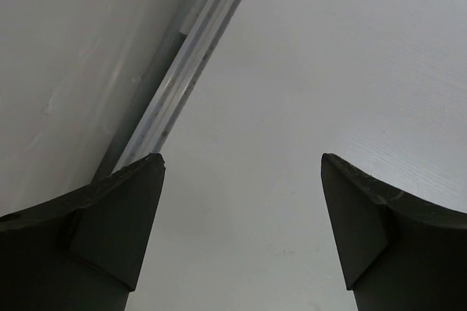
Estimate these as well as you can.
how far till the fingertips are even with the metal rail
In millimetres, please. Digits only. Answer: 273
